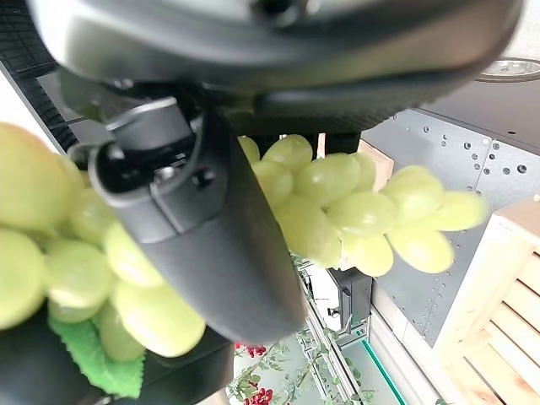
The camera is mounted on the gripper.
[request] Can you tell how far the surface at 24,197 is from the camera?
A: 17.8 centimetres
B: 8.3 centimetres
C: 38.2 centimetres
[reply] B
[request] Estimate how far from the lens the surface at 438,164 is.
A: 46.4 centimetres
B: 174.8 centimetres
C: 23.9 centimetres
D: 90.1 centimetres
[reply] A
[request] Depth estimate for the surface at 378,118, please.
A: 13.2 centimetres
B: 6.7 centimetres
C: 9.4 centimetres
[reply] C
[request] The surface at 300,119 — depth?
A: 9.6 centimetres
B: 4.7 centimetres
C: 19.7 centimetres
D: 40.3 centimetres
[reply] A
